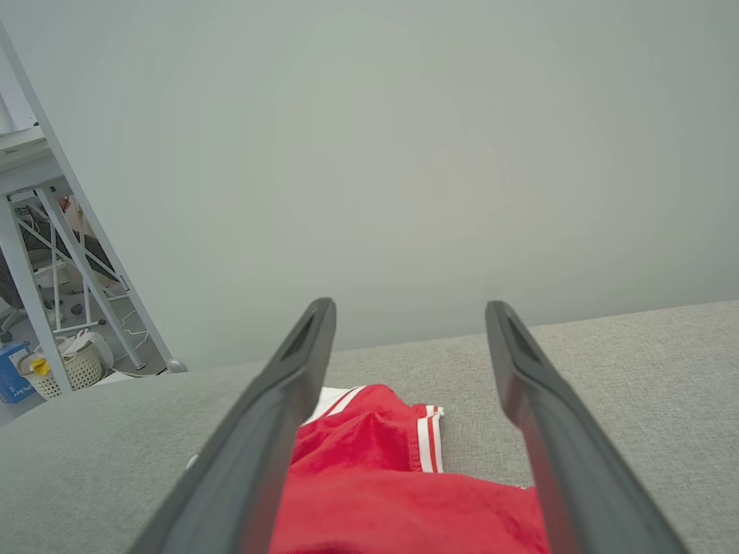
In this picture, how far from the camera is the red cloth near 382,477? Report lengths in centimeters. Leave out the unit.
20.1
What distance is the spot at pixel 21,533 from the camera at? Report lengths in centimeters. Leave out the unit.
30.4
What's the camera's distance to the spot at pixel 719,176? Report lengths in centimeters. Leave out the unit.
44.3
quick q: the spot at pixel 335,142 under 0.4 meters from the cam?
no
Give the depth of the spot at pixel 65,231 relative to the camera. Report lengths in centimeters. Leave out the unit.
128.0
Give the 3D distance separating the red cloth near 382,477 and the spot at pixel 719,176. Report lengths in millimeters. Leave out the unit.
556
